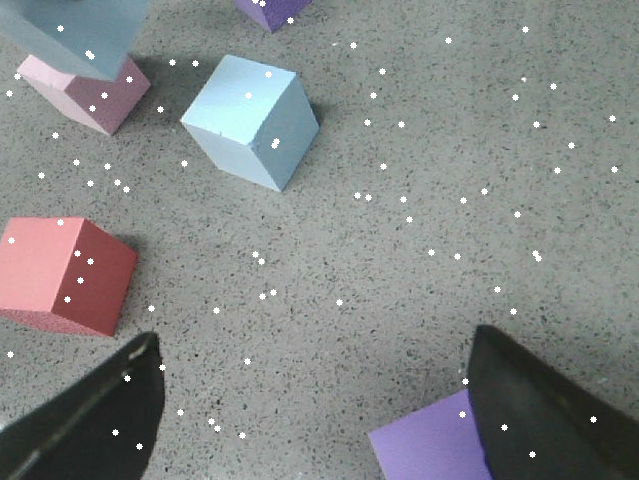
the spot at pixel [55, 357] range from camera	353 mm.
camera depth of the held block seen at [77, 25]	290 mm.
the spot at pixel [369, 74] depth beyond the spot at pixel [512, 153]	57 mm.
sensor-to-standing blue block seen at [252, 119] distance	315 mm.
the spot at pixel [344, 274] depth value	325 mm.
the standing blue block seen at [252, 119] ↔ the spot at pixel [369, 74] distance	121 mm.
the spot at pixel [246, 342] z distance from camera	323 mm.
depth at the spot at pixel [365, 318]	310 mm.
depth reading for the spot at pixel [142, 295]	356 mm.
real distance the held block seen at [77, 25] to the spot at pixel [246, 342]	213 mm.
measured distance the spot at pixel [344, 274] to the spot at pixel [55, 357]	209 mm.
